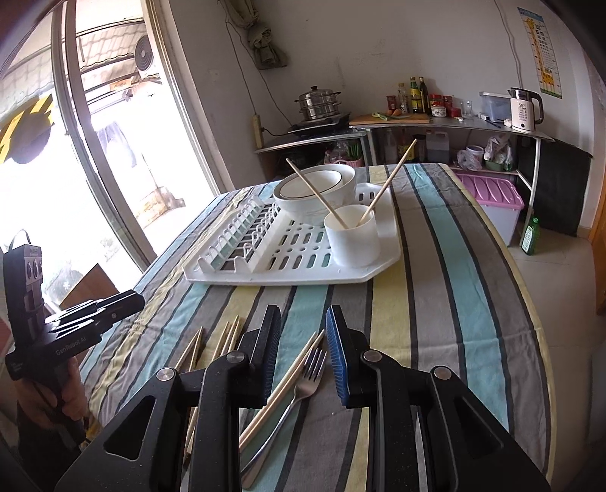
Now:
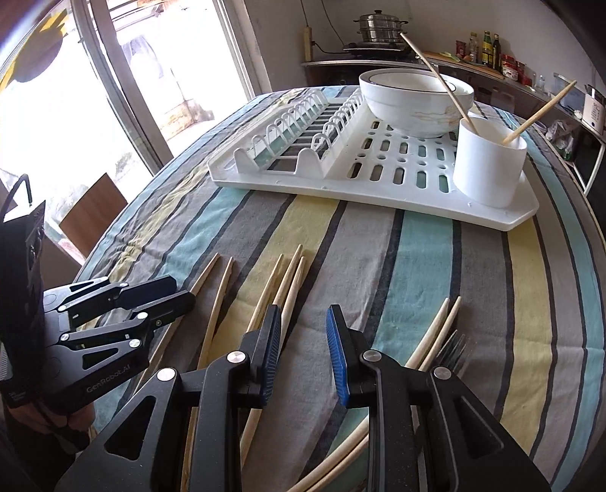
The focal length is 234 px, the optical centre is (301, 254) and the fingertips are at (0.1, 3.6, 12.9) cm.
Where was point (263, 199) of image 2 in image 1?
[218, 290]
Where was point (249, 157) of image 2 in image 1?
[207, 263]
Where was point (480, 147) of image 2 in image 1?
[333, 235]
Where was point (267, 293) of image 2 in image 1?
[220, 343]
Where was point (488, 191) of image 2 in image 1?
[350, 258]
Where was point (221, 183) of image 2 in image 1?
[192, 281]
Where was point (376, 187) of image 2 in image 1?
[281, 274]
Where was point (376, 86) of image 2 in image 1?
[280, 201]
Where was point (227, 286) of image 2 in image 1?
[201, 342]
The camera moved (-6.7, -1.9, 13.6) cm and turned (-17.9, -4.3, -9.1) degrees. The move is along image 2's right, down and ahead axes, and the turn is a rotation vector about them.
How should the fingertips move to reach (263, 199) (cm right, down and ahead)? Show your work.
Same point in image 1: (218, 290)
Lens distortion: too large to triangulate
Depth by eye: about 22.9 cm
Right of the camera = (x - centre x) * depth / focal length = (263 - 301) * 22.9 / 234 = -3.7 cm
Down from the camera = (y - centre y) * depth / focal length = (199 - 254) * 22.9 / 234 = -5.4 cm
From the fingertips = (right, down, depth) - fingertips = (-3.7, -5.4, 22.9) - (0.1, 3.6, 12.9) = (-3.8, -9.0, 10.0) cm
Between the fingers? no
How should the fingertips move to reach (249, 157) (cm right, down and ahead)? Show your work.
Same point in image 1: (207, 263)
Lens distortion: too large to triangulate
Depth by eye: about 23.4 cm
Right of the camera: about -5.7 cm
Down from the camera: about -10.5 cm
From the fingertips = (right, down, depth) - fingertips = (-5.7, -10.5, 23.4) - (0.1, 3.6, 12.9) = (-5.8, -14.1, 10.5) cm
Between the fingers? no
